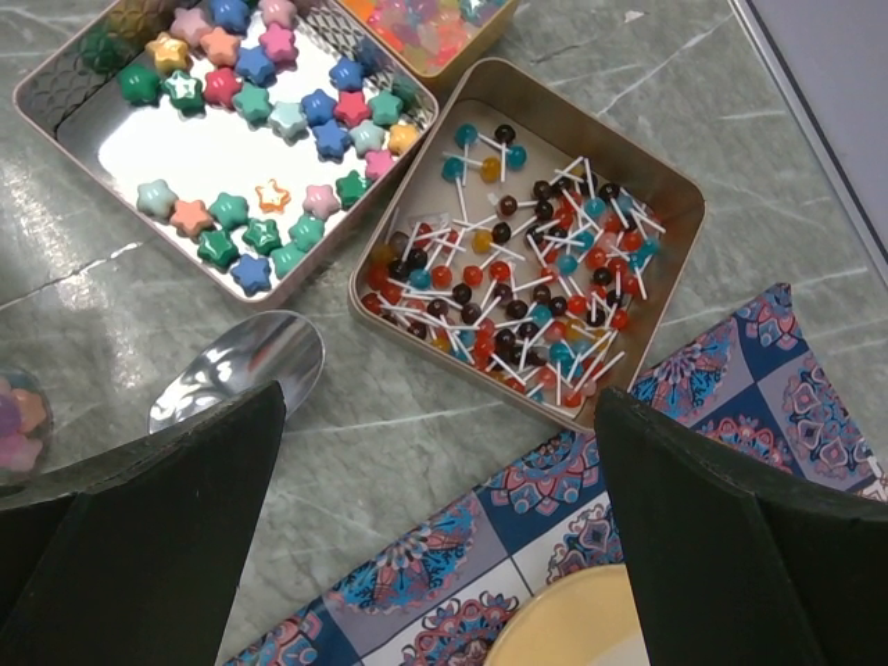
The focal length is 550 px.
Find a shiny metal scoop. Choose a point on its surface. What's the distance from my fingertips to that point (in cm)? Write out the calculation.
Where the fingertips would meet: pixel (435, 398), depth: about 14.9 cm
Shiny metal scoop: pixel (272, 346), depth: about 30.2 cm
Forward = object depth - fingertip depth = 30.2 - 14.9 = 15.3 cm
Right of the fingertips: about -9.6 cm
Down from the fingertips: about -1.0 cm
Distance = sqrt(forward^2 + right^2 + down^2) = sqrt(15.3^2 + (-9.6)^2 + (-1.0)^2) = 18.1 cm
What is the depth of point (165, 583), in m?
0.092
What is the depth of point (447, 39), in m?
0.375
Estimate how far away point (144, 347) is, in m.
0.334
